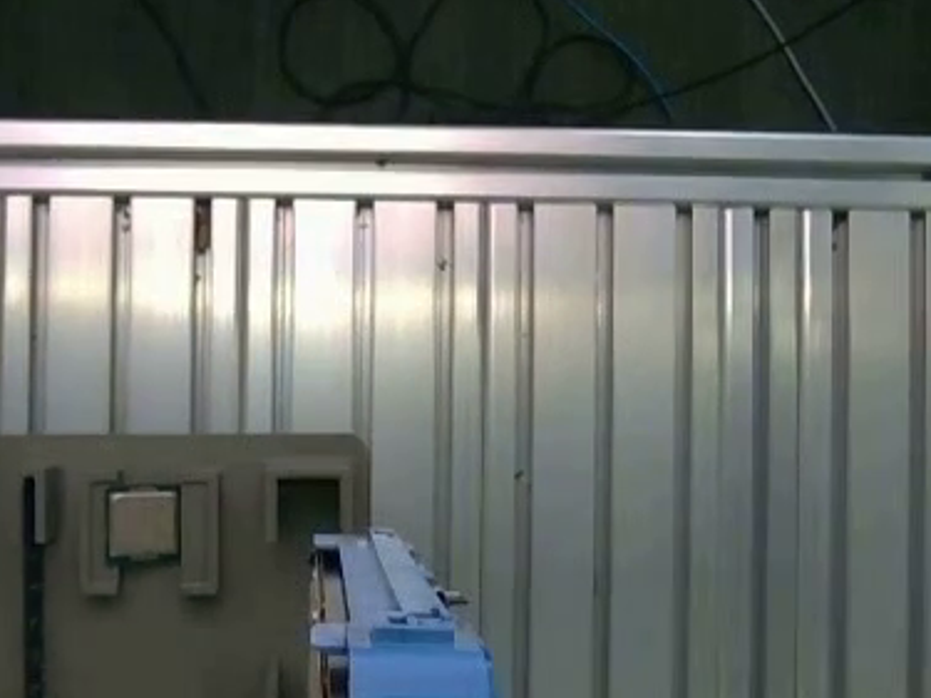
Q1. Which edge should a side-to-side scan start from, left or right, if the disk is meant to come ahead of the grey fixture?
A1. Right.

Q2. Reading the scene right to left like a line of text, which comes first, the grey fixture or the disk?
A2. The disk.

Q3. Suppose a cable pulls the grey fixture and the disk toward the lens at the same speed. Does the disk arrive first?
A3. Yes.

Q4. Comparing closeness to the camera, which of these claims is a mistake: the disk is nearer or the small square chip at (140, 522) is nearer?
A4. The small square chip is nearer.

